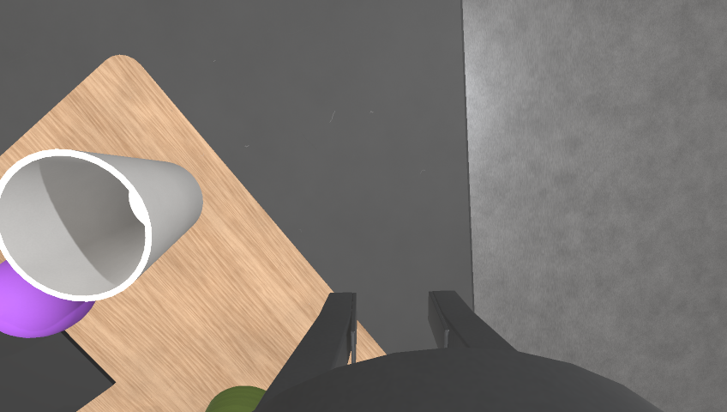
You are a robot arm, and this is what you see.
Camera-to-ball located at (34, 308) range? 8.1 inches
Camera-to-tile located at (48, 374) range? 10.5 inches
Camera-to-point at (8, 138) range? 9.3 inches
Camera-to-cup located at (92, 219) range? 8.4 inches
